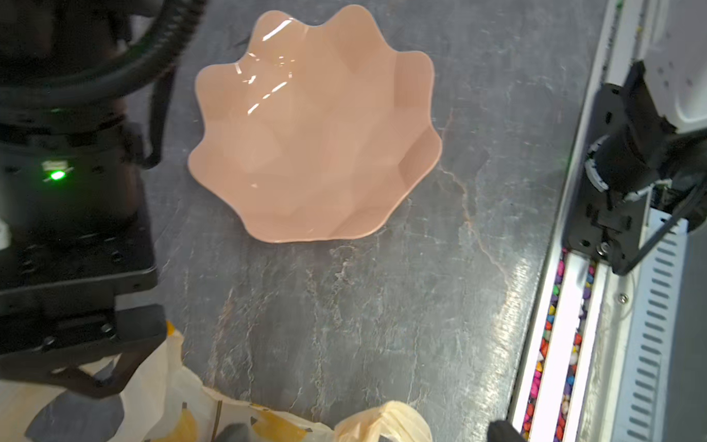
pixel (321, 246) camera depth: 0.378 m.
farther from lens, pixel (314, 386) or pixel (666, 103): Pixel (314, 386).
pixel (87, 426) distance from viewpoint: 0.338 m.
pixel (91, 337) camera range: 0.163 m.
